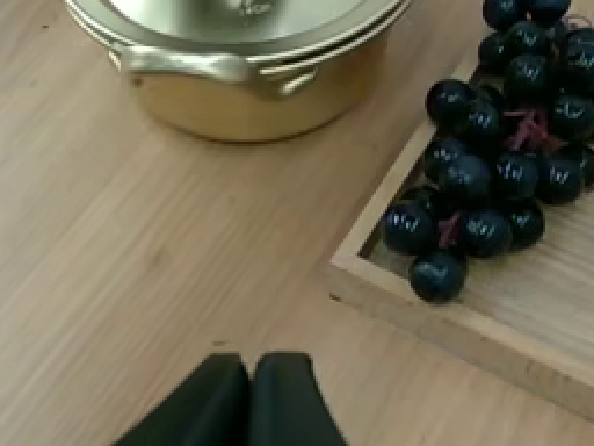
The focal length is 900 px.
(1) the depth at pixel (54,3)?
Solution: 0.483m
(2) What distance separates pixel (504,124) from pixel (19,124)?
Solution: 0.228m
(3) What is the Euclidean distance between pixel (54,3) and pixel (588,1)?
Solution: 0.286m
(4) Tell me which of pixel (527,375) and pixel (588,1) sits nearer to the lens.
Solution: pixel (527,375)
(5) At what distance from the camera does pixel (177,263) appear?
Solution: 0.385m
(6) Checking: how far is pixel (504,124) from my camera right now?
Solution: 0.367m
